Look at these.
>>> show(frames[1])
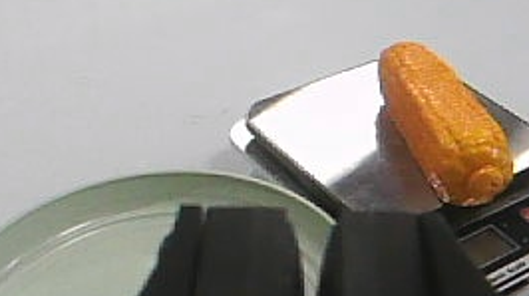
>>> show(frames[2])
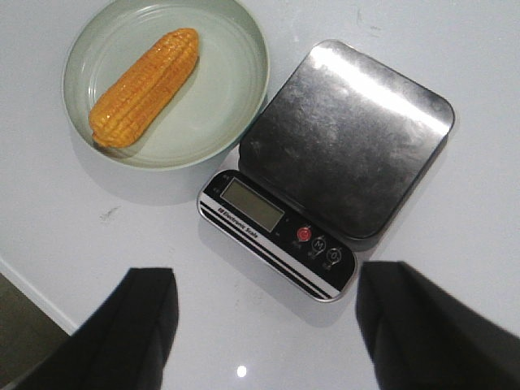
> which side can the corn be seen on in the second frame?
Left
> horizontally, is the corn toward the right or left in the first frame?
Right
